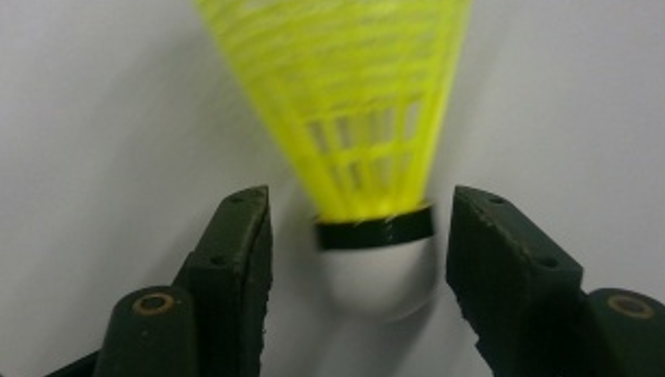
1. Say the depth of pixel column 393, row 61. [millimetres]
roughly 84 millimetres
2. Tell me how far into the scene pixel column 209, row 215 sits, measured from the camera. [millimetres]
roughly 119 millimetres
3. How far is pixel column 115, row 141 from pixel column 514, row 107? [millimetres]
roughly 109 millimetres
